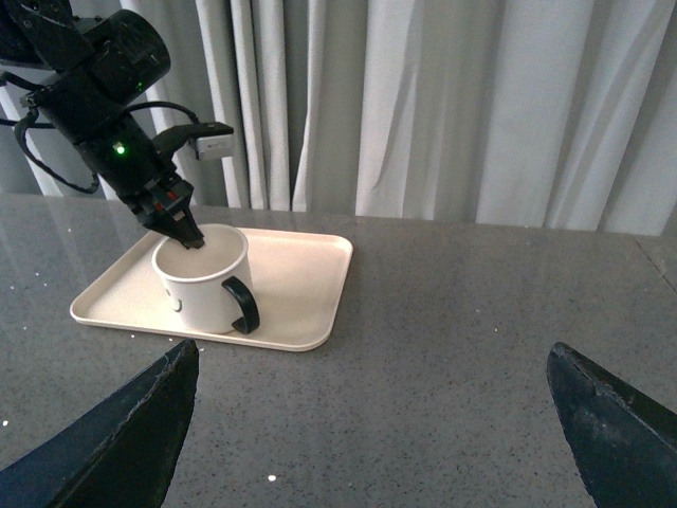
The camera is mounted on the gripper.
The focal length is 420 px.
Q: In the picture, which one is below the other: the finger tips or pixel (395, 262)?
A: The finger tips appear below pixel (395, 262) in the picture.
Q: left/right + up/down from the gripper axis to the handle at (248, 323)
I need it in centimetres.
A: Shift 10.2cm to the left and 20.3cm down.
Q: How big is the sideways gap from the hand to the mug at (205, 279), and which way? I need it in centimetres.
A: Close to 13.5cm to the left.
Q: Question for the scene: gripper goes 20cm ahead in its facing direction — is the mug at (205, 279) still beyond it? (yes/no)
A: Yes.
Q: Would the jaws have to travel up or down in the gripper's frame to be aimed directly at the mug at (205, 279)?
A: It's down.
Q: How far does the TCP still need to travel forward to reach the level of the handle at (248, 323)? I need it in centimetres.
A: Approximately 26.5cm.
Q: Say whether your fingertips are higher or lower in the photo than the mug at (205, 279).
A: The fingertips are lower in the photo.
